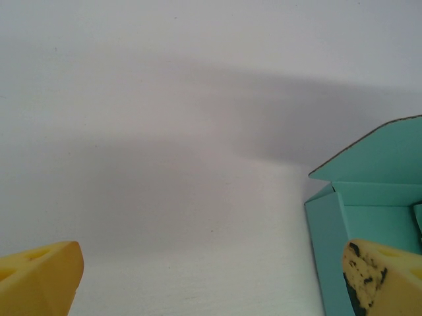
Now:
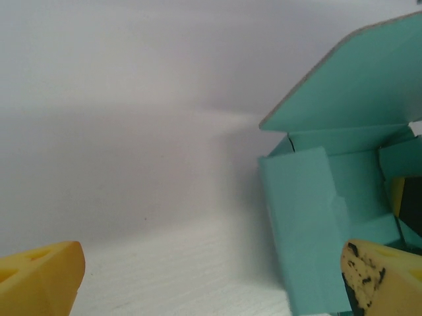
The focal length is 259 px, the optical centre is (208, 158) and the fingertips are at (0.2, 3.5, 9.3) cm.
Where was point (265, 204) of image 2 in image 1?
[309, 235]
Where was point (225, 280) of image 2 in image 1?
[274, 294]
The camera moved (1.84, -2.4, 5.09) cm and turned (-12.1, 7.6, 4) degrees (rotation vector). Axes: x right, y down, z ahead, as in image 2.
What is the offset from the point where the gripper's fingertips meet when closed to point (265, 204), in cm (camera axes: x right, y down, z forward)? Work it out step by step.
In image 1: (309, 235)
Lens distortion: small
Without the rotation = (309, 235) rotated by (12.1, -7.6, -4) degrees = (271, 171)
Parallax in y = 171 - 204 = -33 px
Pixels from centre = 171 - 158 = 13 px
Depth = (focal length * move down - pixels from centre * move ahead) / parallax = (259 * (-2.4) - 13 * 5.09) / (-33) = (-621.6 - 66.17) / (-33) = -687.77 / (-33) = 20.8 cm
Right of the camera = (x - centre x) * depth / focal length = (265 - 208) * 20.8 / 259 = 4.6 cm
Down from the camera = (y - centre y) * depth / focal length = (204 - 158) * 20.8 / 259 = 3.7 cm
Offset = (right, down, depth) - fingertips = (4.6, 3.7, 20.8) - (0.2, 3.5, 9.3) = (4.4, 0.2, 11.5) cm
Between the fingers? no
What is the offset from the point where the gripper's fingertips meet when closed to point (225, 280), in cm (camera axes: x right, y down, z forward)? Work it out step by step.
In image 1: (274, 294)
Lens distortion: small
Without the rotation = (274, 294) rotated by (12.1, -7.6, -4) degrees = (241, 225)
Parallax in y = 225 - 280 = -55 px
Pixels from centre = 225 - 158 = 67 px
Depth = (focal length * move down - pixels from centre * move ahead) / parallax = (259 * (-2.4) - 67 * 5.09) / (-55) = (-621.6 - 341.03) / (-55) = -962.63 / (-55) = 17.5 cm
Right of the camera ~ 1.1 cm
Down from the camera ~ 8.4 cm
Offset = (right, down, depth) - fingertips = (1.1, 8.4, 17.5) - (0.2, 3.5, 9.3) = (0.9, 4.9, 8.2) cm
Between the fingers? no
